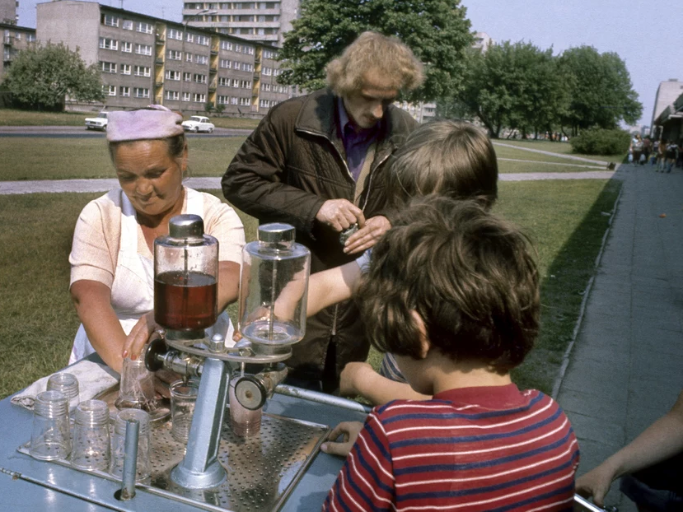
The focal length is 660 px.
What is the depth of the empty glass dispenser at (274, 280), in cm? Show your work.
Edges: (279, 222), (269, 352)
Physical size ≈ 23.2 cm
Size in the image = √((279 - 269)² + (352 - 222)²) = 130 px
Depth = focal length · physical size / size in the image = 660 · 23.2 / 130 = 117.8 cm
